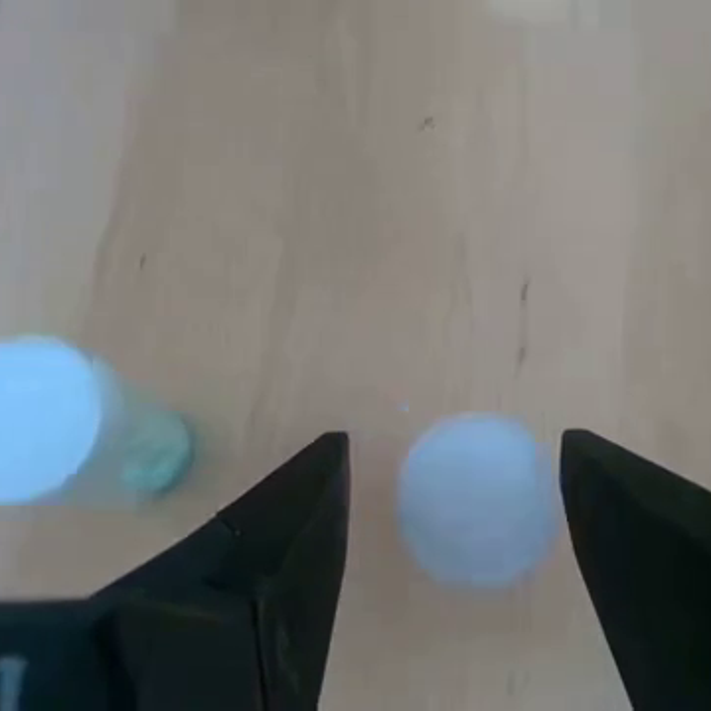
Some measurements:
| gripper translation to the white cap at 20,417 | Left: 72 mm, up: 11 mm and back: 5 mm. |
